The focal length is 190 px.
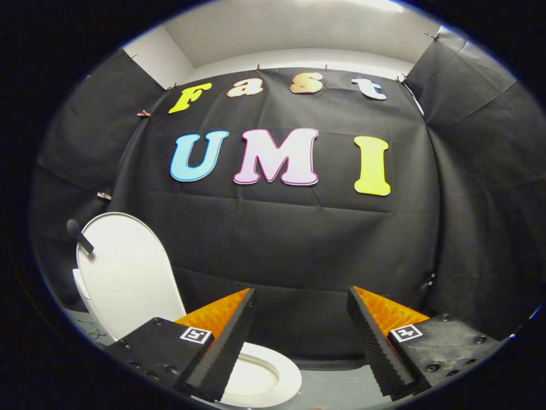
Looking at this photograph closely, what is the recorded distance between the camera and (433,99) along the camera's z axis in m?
0.651

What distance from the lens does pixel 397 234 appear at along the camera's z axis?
0.606m

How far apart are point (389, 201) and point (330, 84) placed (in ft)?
2.935

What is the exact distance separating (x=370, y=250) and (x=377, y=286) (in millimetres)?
172

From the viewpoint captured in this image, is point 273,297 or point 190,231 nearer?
point 273,297

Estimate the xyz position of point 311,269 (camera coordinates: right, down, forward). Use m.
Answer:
(0.137, 0.273, 0.637)

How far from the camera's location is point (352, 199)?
675 millimetres

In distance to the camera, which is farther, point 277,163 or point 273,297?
point 277,163

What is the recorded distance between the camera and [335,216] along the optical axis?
671 millimetres

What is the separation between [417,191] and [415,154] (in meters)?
0.231

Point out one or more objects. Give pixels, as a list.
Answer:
- dark handle [80,236]

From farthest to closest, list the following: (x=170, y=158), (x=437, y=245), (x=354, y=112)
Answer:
1. (x=170, y=158)
2. (x=354, y=112)
3. (x=437, y=245)

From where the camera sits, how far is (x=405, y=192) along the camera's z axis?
64.3 cm

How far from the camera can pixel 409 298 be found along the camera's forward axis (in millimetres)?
528

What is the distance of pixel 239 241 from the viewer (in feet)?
2.365

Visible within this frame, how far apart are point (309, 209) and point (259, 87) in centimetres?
95.3

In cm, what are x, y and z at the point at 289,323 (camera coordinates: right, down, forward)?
(4.4, 53.1, 58.9)

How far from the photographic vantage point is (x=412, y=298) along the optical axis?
52.8cm
